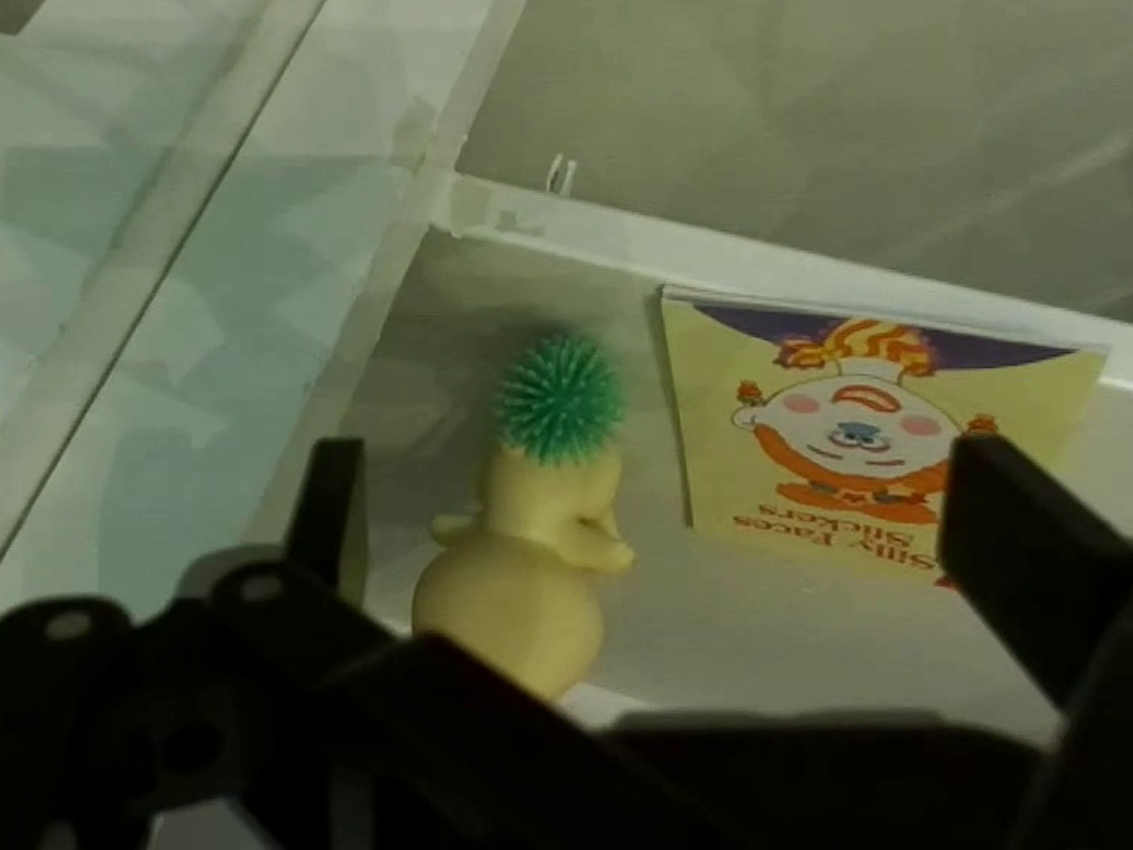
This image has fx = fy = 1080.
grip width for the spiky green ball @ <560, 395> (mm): 34
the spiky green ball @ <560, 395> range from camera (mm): 309
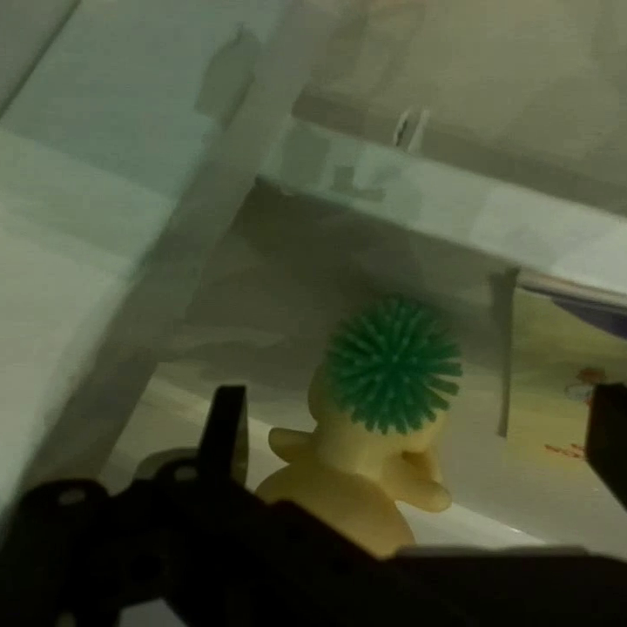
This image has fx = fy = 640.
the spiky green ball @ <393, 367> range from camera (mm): 182
